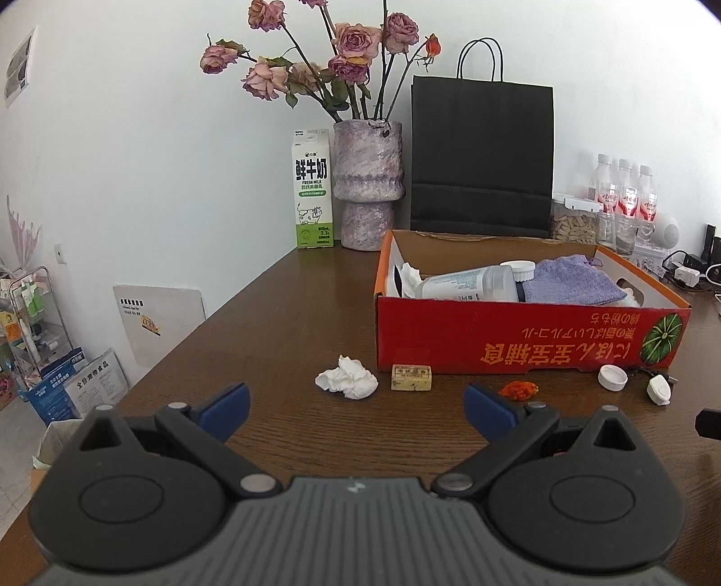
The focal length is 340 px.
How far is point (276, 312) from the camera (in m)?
0.396
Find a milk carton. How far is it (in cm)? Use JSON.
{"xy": [311, 145], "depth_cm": 57.7}
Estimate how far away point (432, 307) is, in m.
0.246
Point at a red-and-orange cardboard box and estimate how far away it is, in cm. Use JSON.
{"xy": [449, 336], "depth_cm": 25.5}
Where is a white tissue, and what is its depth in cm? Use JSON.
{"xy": [351, 379], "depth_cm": 24.9}
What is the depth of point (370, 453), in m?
0.201
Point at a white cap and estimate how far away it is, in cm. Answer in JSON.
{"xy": [612, 377], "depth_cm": 23.1}
